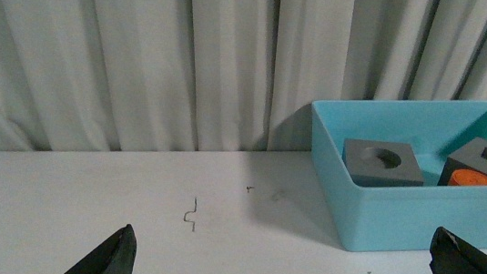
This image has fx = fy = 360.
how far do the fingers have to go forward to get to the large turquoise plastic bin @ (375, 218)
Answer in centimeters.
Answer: ~23.8 cm
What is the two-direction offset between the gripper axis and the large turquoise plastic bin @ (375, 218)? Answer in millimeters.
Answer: 140 mm right and 195 mm down
